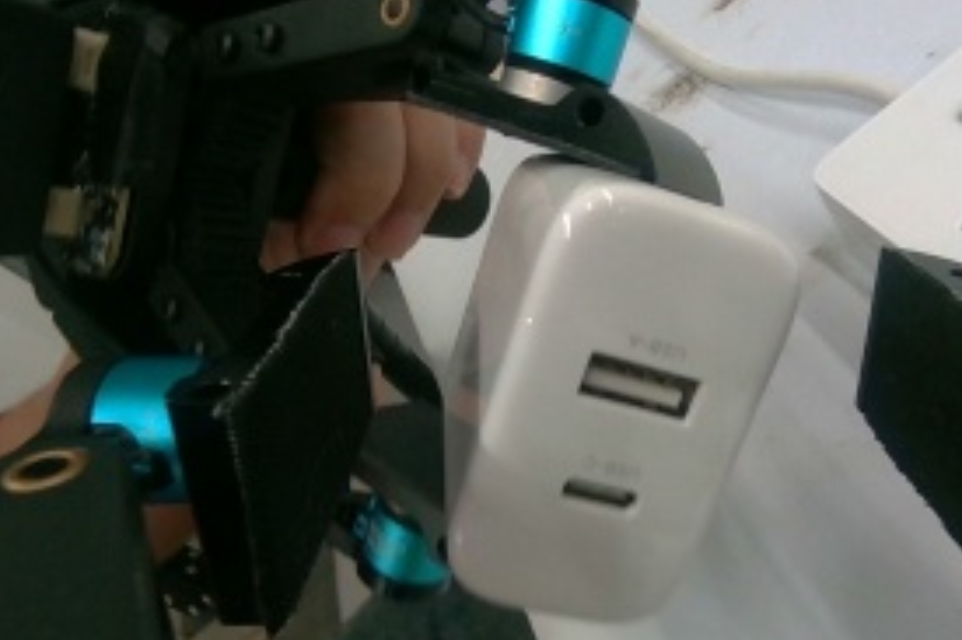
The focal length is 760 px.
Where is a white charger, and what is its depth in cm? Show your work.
Pixel: (634, 288)
Edge pixels: (530, 605), (668, 194)
Apparent size = √((668 - 530)² + (605 - 194)²) = 434 px
Actual size ≈ 4.8 cm
Distance = focal length × actual size / apparent size = 760 × 4.8 / 434 = 8.4 cm
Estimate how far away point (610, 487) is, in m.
0.082
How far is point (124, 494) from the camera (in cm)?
6.7
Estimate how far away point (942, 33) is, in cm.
27.0
